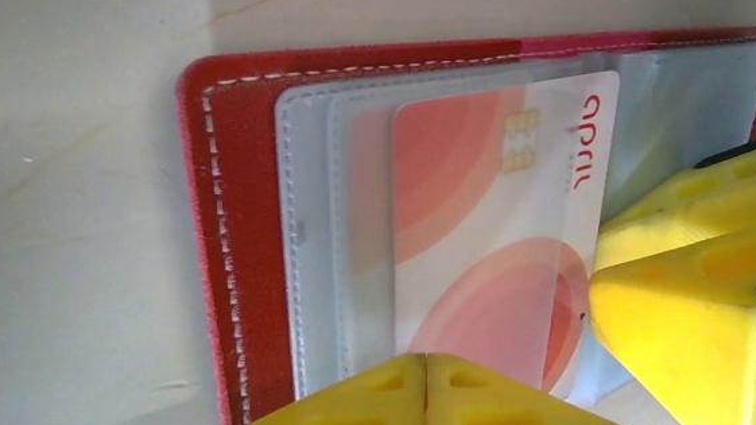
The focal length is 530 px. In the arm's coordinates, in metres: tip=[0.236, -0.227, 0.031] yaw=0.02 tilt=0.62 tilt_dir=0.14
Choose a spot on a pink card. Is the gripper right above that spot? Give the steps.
Pink card: at (500, 170)
Where the gripper would land: (396, 352)
Offset right in the picture ≈ 0.025 m
Offset up in the picture ≈ 0.032 m
Picture right, in the arm's axes = (cos(yaw), sin(yaw)) = (cos(0.02), sin(0.02)) = (1.000, 0.020)
Picture up, in the arm's axes = (-sin(yaw), cos(yaw)) = (-0.020, 1.000)
Move = offset right · picture right + offset up · picture up = 0.025 · (1.000, 0.020) + 0.032 · (-0.020, 1.000) = (0.024, 0.033) m
New position = tip + move = (0.236, -0.227) + (0.024, 0.033) = (0.260, -0.194) m
Length of the move = √(0.024² + 0.033²) = 0.041 m
Lined up (within 0.02 m)? 0.041 ≥ 0.02, so no
